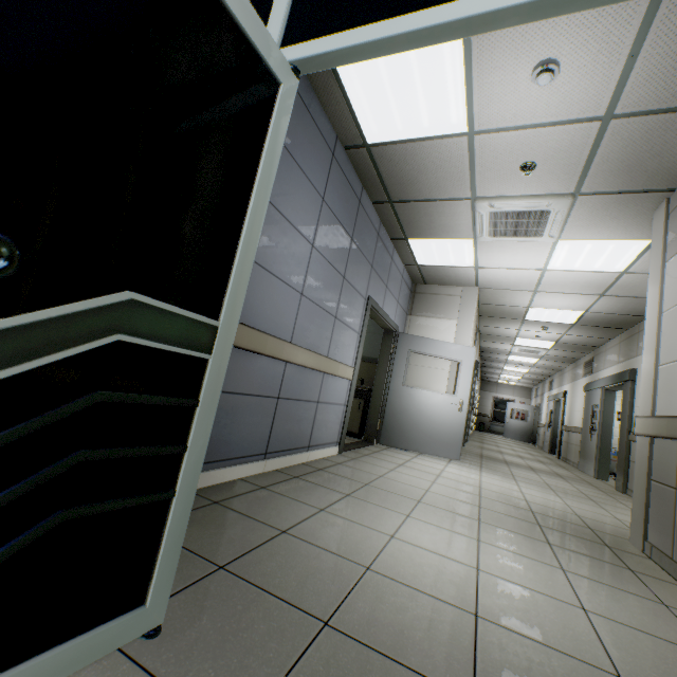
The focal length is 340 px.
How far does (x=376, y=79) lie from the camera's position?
271 cm

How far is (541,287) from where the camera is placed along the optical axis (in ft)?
19.7

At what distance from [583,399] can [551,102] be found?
32.0ft

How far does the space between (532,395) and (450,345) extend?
58.2 ft

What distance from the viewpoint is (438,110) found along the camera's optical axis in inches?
113

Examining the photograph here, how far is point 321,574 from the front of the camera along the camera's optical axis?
5.02 feet

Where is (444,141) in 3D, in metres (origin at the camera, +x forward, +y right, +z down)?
(3.19, 1.00, -1.86)

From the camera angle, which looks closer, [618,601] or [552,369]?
[618,601]

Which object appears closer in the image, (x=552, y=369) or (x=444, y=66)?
(x=444, y=66)

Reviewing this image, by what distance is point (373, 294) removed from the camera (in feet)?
16.4

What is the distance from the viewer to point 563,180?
337 cm

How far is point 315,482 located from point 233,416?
985 millimetres

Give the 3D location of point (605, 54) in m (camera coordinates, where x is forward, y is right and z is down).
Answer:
(2.21, 1.74, -1.85)

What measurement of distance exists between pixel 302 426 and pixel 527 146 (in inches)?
134

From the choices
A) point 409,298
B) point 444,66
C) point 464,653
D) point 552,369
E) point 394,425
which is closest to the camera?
point 464,653

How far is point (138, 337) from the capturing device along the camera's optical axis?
35.4 inches

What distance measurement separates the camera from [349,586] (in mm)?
1484

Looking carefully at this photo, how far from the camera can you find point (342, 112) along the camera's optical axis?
3104mm

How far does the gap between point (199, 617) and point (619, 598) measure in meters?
2.26

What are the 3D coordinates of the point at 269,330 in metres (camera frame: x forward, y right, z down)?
(2.78, -0.57, -0.07)

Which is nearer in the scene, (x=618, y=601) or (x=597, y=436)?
(x=618, y=601)

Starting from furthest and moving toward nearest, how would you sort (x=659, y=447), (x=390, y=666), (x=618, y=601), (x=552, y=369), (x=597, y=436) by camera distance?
(x=552, y=369) > (x=597, y=436) > (x=659, y=447) > (x=618, y=601) > (x=390, y=666)

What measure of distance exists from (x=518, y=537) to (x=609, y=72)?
339 cm
